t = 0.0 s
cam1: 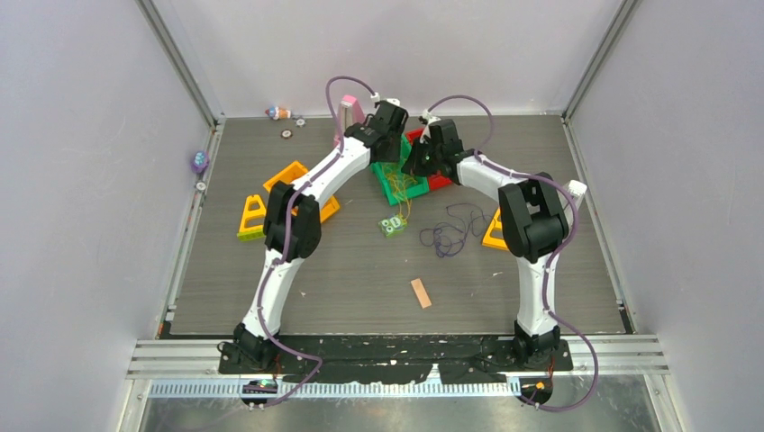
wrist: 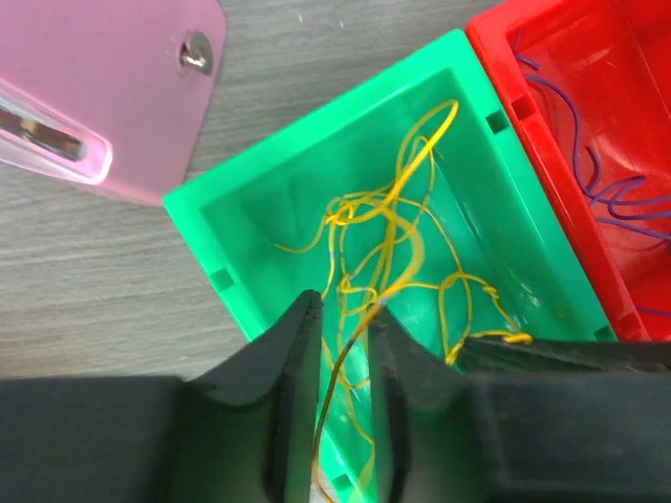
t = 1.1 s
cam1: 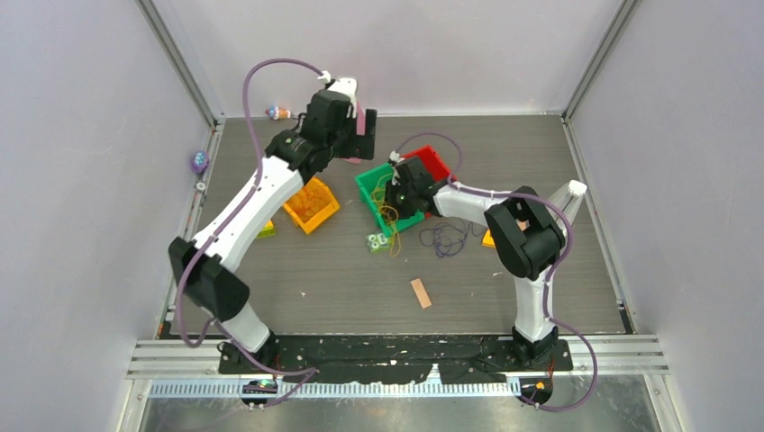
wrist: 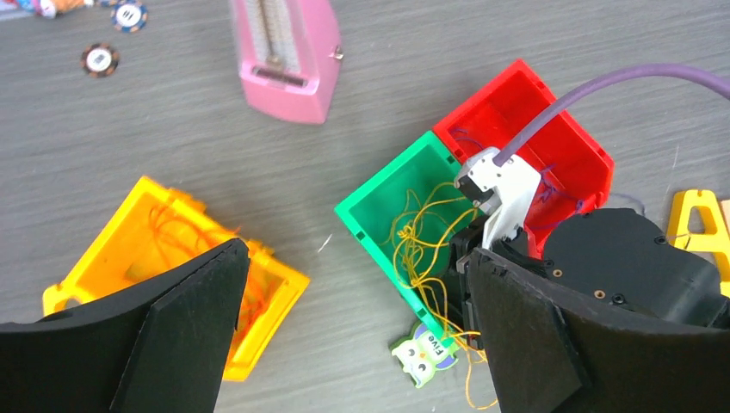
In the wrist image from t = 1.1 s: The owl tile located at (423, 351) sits 39.7 cm from the camera.
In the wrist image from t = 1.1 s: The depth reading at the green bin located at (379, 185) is 37.5 cm.
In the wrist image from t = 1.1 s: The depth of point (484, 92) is 36.5 cm.
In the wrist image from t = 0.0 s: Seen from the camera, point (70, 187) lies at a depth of 23.6 cm.
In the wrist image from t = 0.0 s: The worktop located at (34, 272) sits 24.1 cm from the camera.
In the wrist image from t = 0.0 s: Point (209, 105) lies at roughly 23.2 cm from the camera.
